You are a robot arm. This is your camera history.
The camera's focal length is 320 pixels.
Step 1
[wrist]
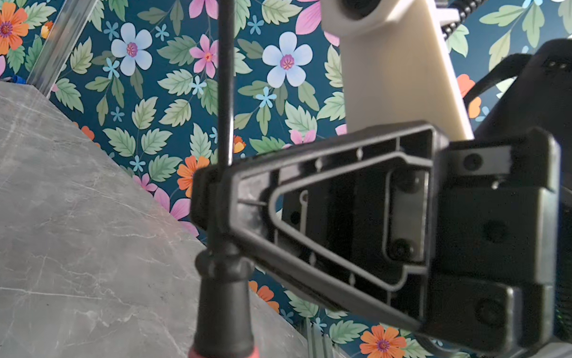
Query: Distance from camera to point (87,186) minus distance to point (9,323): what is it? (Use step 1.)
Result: Point (87,186) is 21.9 cm farther back.
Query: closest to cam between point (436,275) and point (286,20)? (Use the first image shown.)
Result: It looks like point (436,275) is nearer.
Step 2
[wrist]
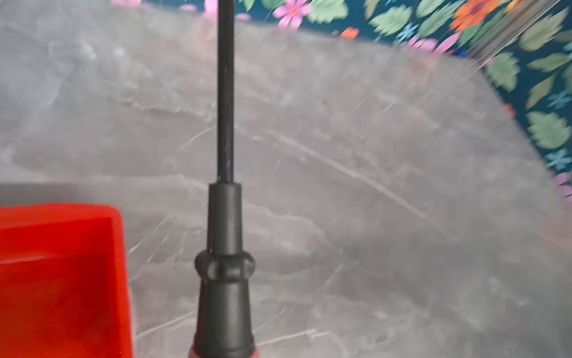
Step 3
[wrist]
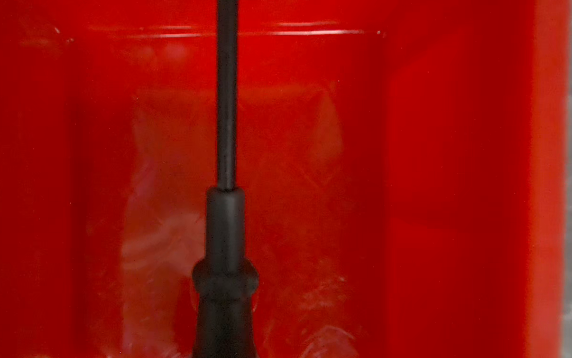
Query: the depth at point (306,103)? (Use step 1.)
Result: It's 58.3 cm away.
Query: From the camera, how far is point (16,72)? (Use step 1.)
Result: Looks like 51.9 cm.
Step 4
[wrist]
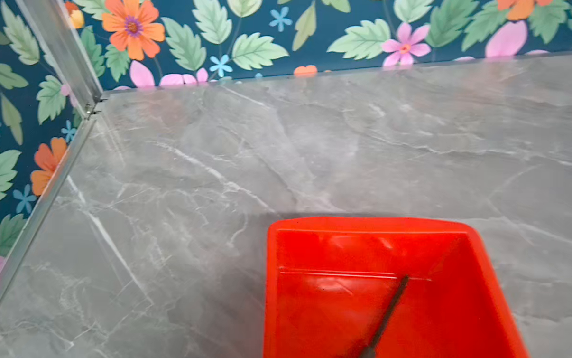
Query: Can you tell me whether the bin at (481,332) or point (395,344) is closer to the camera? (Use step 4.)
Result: The bin at (481,332) is closer.
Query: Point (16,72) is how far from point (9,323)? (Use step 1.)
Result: My estimate is 49.1 cm.
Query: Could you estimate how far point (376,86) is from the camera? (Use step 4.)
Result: It's 44.0 cm away.
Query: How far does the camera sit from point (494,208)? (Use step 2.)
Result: Point (494,208) sits about 53.0 cm away.
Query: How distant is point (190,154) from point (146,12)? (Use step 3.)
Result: 4.7 cm or so.
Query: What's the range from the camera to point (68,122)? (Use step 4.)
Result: Approximately 44.1 cm.
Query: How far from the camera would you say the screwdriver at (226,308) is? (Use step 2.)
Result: Around 7.4 cm.
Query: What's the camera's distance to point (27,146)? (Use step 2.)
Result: Around 24.0 cm.
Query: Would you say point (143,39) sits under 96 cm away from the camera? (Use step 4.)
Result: Yes.
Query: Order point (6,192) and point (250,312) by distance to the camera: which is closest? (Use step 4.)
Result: Point (250,312) is closer.
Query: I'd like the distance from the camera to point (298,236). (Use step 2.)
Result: Approximately 33.1 cm.
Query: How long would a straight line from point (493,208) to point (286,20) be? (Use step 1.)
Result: roughly 52.0 cm
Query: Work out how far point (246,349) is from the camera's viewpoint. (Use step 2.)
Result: It's roughly 7.5 cm from the lens.
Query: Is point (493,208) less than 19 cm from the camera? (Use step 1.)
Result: Yes.
